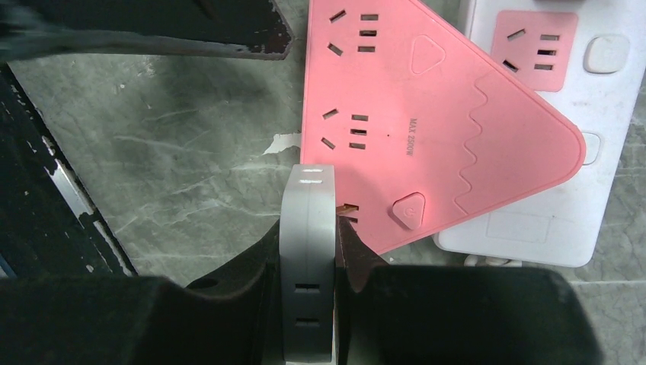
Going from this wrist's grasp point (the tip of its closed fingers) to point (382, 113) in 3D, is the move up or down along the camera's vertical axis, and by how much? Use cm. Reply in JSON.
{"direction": "up", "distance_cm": 4.8}

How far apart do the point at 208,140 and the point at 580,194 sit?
194 millimetres

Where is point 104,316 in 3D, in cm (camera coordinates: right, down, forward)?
(-2.1, 1.3, 3.1)

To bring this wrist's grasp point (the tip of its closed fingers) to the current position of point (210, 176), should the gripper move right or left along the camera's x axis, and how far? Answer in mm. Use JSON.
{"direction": "left", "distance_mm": 62}

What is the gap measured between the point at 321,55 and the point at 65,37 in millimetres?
98

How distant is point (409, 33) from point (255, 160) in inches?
4.11

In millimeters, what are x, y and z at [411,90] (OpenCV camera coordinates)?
(35, -38, 138)

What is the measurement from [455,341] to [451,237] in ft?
0.504

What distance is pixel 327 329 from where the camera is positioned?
4.00 inches

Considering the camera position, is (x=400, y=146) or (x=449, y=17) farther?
(x=449, y=17)

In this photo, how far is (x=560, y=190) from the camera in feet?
0.528

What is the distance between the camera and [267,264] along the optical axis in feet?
0.299

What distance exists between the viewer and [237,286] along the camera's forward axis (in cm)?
7.2

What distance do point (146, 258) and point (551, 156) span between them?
0.711 feet

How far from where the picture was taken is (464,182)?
13.9 centimetres

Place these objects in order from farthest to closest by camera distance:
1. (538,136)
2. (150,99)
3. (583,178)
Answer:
(150,99), (583,178), (538,136)

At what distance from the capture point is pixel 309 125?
0.511ft

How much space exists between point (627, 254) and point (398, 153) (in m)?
0.194

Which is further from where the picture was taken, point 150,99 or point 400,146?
point 150,99

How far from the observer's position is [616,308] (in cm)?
22.8

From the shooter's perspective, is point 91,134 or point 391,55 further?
point 91,134

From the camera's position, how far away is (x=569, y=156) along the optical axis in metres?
0.126

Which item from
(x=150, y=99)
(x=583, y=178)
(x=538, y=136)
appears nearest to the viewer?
(x=538, y=136)

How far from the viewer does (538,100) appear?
0.409 ft

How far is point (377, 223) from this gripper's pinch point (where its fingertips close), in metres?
0.029

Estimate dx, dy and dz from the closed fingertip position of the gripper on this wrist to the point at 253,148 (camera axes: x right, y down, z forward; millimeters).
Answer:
(-37, -37, 38)

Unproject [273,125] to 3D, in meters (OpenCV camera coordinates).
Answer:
(-0.031, -0.031, 0.184)
